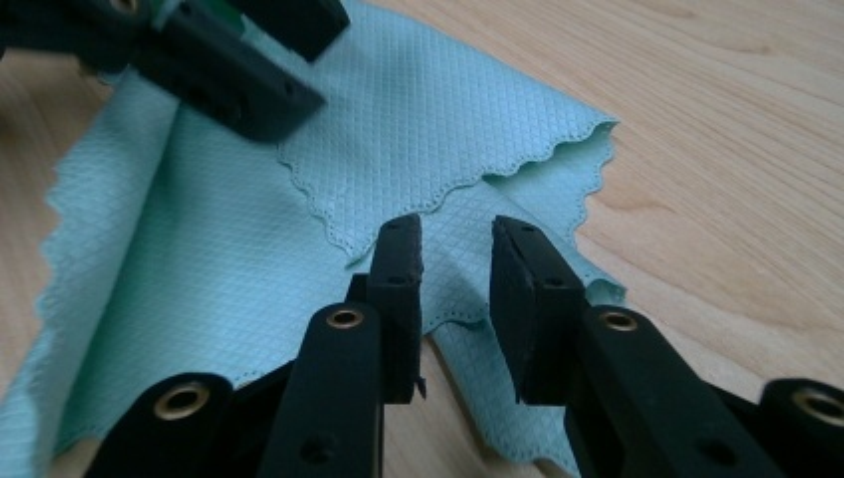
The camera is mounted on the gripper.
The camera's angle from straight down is 31 degrees.
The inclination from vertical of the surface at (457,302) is 88 degrees.
